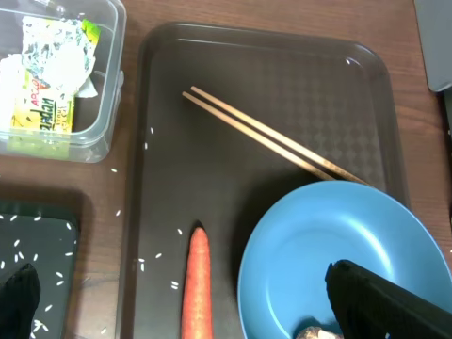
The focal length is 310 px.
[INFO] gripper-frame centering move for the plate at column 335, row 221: 16 cm to the right, then 11 cm down
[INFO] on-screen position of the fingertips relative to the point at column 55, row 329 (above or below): above
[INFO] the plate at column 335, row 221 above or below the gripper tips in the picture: above
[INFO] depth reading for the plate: 31 cm
